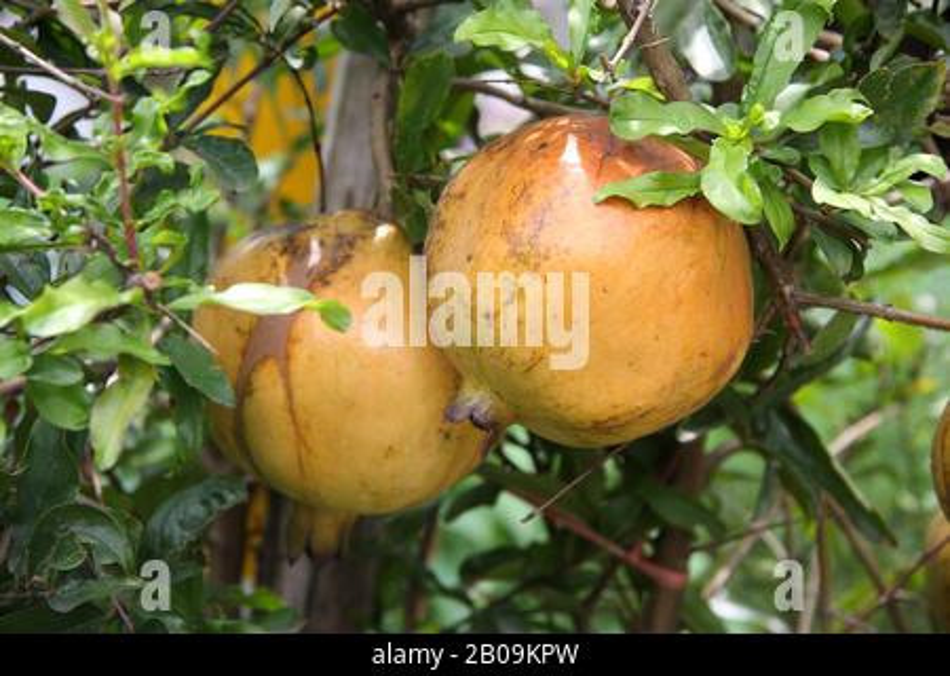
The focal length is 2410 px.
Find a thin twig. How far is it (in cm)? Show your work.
Pixel: (615, 548)
Edges: (518, 493), (685, 586)
Size in the image = √((685 - 518)² + (586 - 493)²) = 191 px
Real size ≈ 7.5 cm
Depth = focal length × real size / size in the image = 2410 × 7.5 / 191 = 94.6 cm
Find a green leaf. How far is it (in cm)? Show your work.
Pixel: (264, 301)
Edges: (172, 303), (347, 311)
Size in the image = √((347 - 172)² + (311 - 303)²) = 175 px
Real size ≈ 4.7 cm
Depth = focal length × real size / size in the image = 2410 × 4.7 / 175 = 64.7 cm
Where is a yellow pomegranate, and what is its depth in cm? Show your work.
Pixel: (334, 385)
Edges: (279, 229), (376, 512)
Size in the image = √((376 - 279)² + (512 - 229)²) = 299 px
Real size ≈ 9.4 cm
Depth = focal length × real size / size in the image = 2410 × 9.4 / 299 = 75.8 cm
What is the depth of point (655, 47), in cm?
71.2
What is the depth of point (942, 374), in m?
1.257
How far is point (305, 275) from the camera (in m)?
0.769
